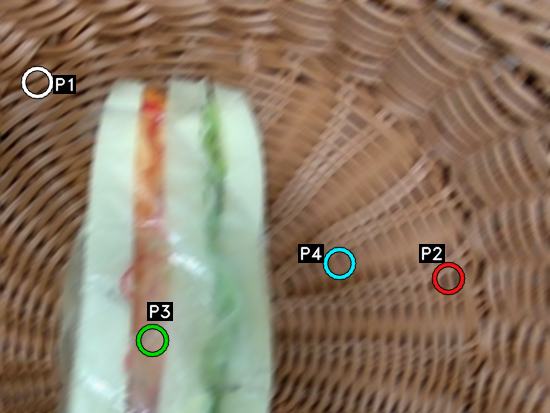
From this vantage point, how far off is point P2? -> 0.220 meters
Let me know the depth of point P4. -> 0.222 meters
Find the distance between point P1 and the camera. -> 0.207 meters
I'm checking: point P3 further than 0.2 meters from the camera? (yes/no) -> no
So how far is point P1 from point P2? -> 0.164 meters
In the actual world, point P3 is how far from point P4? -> 0.105 meters
